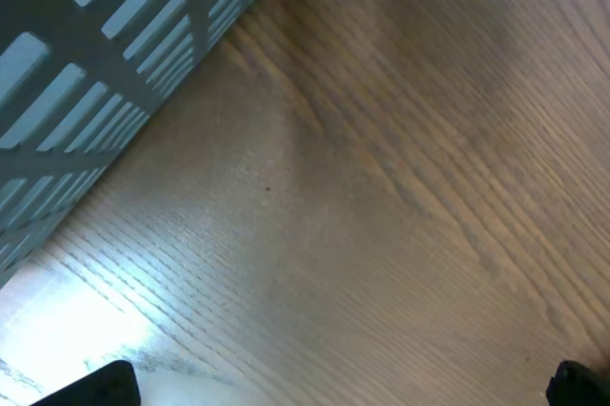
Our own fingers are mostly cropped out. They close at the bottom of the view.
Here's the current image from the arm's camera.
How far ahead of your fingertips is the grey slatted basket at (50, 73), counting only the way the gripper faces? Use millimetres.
Roughly 47 millimetres ahead of the tips.
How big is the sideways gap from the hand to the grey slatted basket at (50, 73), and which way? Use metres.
Maybe 0.075 metres left.
